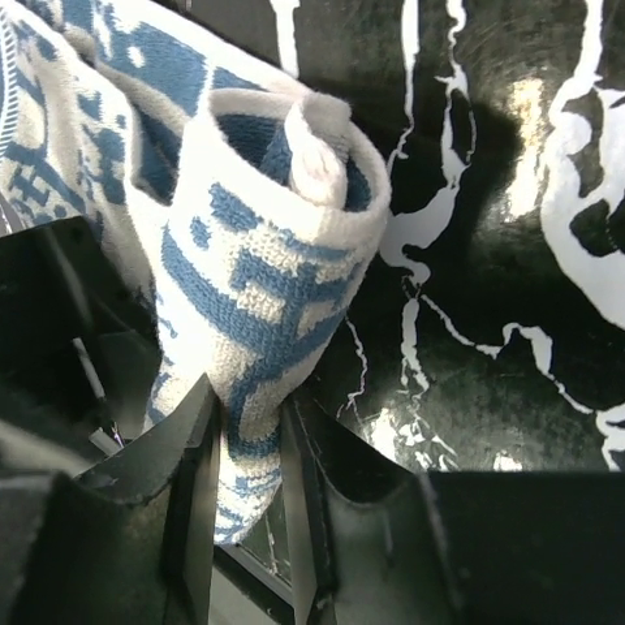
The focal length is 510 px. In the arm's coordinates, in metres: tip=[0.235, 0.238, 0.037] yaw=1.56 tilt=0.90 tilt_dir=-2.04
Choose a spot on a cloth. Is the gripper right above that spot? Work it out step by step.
Cloth: pixel (228, 185)
Where the gripper would land: (315, 348)
Error right in the picture ≈ 0.014 m, after correcting for the viewing angle (in raw pixels, the point is left of the landing spot)
Error up in the picture ≈ 0.063 m
Picture right, in the arm's axes = (cos(yaw), sin(yaw)) = (cos(1.56), sin(1.56)) = (0.011, 1.000)
Picture up, in the arm's axes = (-sin(yaw), cos(yaw)) = (-1.000, 0.011)
Move = error right × picture right + error up × picture up = 0.014 × (0.011, 1.000) + 0.063 × (-1.000, 0.011) = (-0.063, 0.015) m
Goal = tip + move = (0.235, 0.238) + (-0.063, 0.015) = (0.172, 0.253) m
Distance to move = √((-0.063)² + 0.015²) = 0.065 m
Lined up (within 0.02 m)? 0.065 ≥ 0.02, so no
